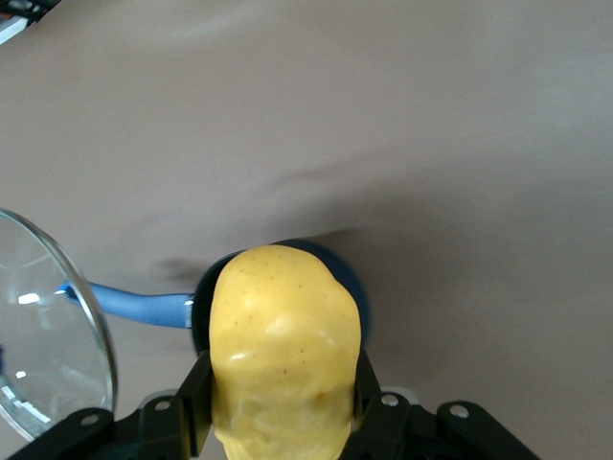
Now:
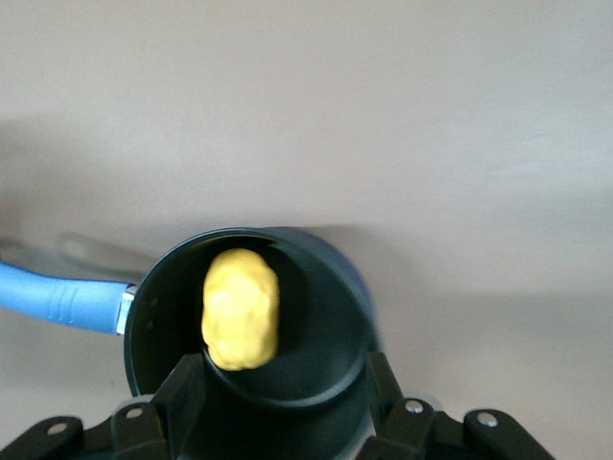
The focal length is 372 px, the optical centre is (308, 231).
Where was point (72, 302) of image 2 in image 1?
[157, 310]
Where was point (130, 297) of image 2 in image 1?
[191, 303]
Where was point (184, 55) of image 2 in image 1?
[205, 124]
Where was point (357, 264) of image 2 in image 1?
[350, 260]
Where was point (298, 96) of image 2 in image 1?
[286, 139]
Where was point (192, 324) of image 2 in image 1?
hidden
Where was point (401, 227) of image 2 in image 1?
[378, 227]
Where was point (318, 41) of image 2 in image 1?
[293, 96]
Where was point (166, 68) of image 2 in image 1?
[195, 136]
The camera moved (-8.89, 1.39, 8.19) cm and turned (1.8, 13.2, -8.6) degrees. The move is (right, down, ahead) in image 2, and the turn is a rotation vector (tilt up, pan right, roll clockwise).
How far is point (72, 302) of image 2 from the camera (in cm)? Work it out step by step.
Same point in image 1: (157, 310)
Lens distortion: small
With the camera's turn undone = (157, 310) rotated by (-1.8, -13.2, 8.6) degrees = (30, 300)
Parallax in x = 30 - 72 = -42 px
Pixels from centre = 30 - 308 = -278 px
Depth = (focal length · move right - pixels from centre · move ahead) / parallax = (372 · (-8.89) - (-278) · 8.19) / (-42) = (-3307.08 - (-2276.82)) / (-42) = -1030.26 / (-42) = 24.5 cm
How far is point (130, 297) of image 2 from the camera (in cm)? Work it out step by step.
Same point in image 1: (191, 303)
Lens distortion: small
With the camera's turn undone = (191, 303) rotated by (-1.8, -13.2, 8.6) degrees = (75, 297)
Parallax in x = 75 - 130 = -55 px
Pixels from centre = 75 - 308 = -233 px
Depth = (focal length · move right - pixels from centre · move ahead) / parallax = (372 · (-8.89) - (-233) · 8.19) / (-55) = (-3307.08 - (-1908.27)) / (-55) = -1398.81 / (-55) = 25.4 cm
